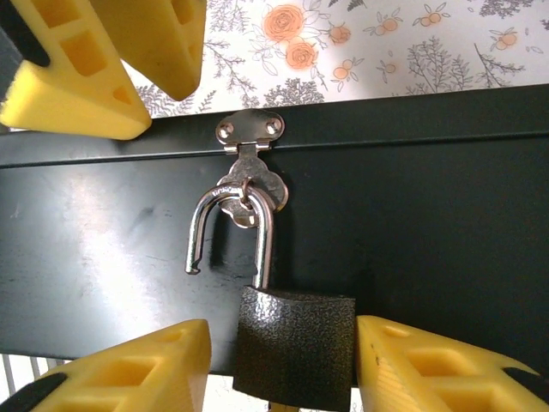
Quick one: the hasp near 250,128 or the padlock near 296,348, which is farther out from the camera?
Answer:
the hasp
Which is nearer in depth, the box near 429,215 or the surface at 117,34?
Answer:
the box near 429,215
From the camera's point of view, which is nearer: the surface at 109,110 or the surface at 313,15?
Answer:
the surface at 109,110
